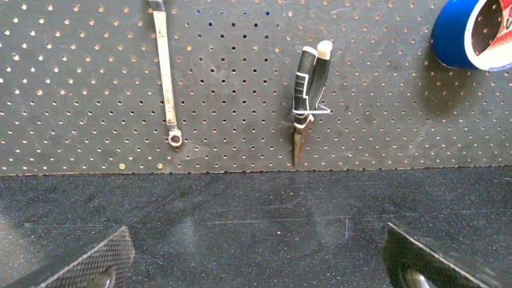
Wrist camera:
shift to point the gripper at the wrench at (166, 72) - Left by 11.6 cm; up by 1.3 cm.
the wrench at (166, 72) camera range - 30.9 cm.
